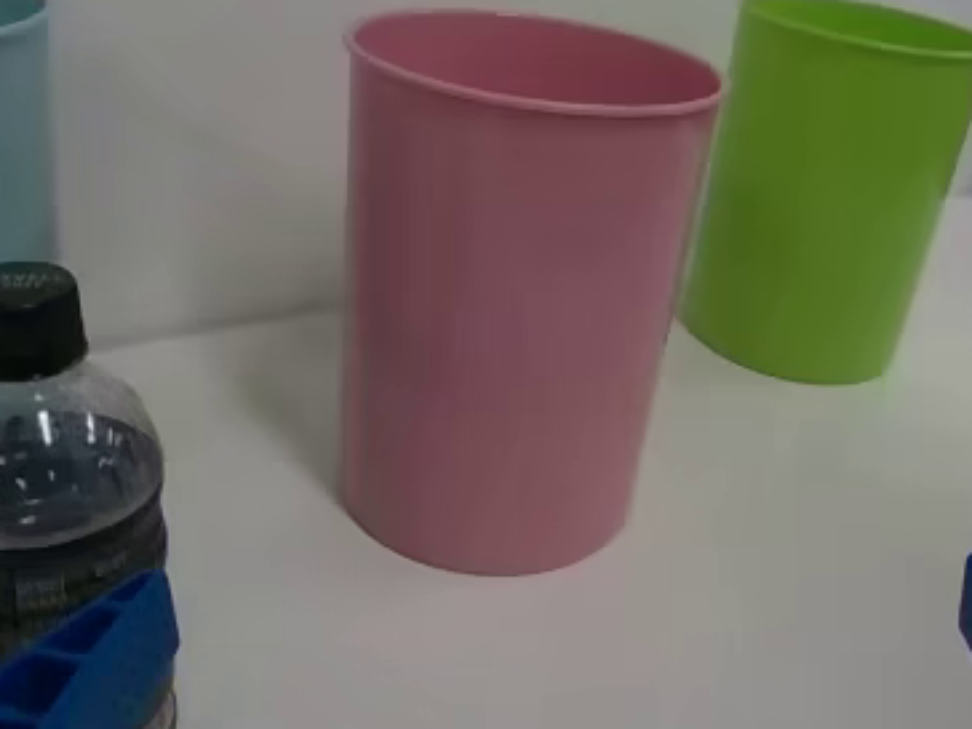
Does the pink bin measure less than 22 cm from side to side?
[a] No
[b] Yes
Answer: [b]
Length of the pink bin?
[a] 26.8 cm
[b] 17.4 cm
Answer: [a]
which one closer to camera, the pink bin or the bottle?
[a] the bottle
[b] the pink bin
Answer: [a]
